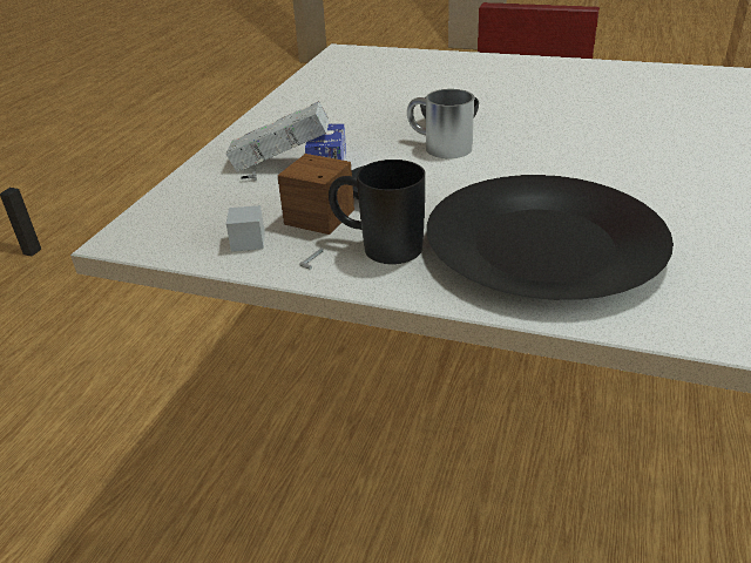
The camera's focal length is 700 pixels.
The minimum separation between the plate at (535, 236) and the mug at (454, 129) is 11.6cm.
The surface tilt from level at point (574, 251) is 0 degrees.
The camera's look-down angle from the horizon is 35 degrees.
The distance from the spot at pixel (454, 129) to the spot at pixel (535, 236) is 23.7cm.
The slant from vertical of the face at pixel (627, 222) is 70 degrees.
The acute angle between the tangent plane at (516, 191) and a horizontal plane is 21 degrees.
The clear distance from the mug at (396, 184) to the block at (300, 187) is 0.4cm.
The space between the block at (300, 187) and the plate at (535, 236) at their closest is 10.6cm.
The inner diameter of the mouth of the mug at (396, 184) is 6.9cm.
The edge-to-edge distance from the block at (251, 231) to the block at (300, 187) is 2.7cm.
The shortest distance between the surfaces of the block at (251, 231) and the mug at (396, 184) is 8.1cm.
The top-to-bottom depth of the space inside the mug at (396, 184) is 9.1cm.
